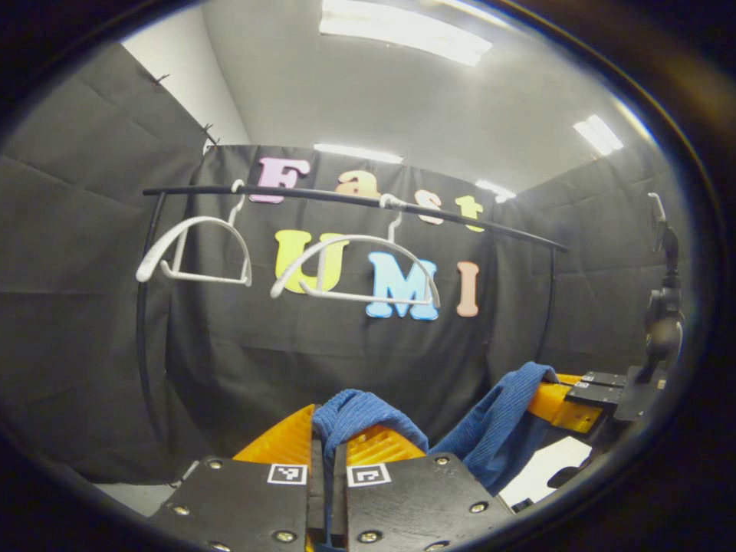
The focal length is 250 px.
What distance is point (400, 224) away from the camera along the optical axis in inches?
44.91

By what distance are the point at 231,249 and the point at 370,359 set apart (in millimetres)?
799

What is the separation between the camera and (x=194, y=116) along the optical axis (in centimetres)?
90.6

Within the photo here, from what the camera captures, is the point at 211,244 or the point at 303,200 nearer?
the point at 211,244

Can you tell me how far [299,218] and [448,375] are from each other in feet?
3.360

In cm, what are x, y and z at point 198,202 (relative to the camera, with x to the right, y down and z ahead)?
(-83.3, -43.9, 96.3)

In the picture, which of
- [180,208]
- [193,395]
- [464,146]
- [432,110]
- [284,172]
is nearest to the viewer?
[193,395]

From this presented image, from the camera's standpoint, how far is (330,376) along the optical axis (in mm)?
820

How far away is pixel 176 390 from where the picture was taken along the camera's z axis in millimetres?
674

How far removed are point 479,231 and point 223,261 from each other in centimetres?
125.6

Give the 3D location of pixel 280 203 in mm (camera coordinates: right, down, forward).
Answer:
(-409, -400, 1073)

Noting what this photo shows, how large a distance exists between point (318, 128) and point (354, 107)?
2.199 ft

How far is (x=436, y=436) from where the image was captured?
0.865m

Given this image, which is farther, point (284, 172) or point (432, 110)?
point (432, 110)

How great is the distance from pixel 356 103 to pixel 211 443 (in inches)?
135.51

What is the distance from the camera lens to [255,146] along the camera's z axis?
1.193 metres

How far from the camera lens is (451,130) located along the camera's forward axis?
222.5 cm

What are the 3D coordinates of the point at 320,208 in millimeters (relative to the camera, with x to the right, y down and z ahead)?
(-218, -368, 1106)

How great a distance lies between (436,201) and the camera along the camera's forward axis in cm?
122.1

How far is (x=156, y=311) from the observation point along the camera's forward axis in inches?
27.76

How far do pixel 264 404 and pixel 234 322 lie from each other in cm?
38.1

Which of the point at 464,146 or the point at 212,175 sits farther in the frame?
the point at 464,146

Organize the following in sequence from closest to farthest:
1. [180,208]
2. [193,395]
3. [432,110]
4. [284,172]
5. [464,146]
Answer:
1. [193,395]
2. [180,208]
3. [284,172]
4. [432,110]
5. [464,146]
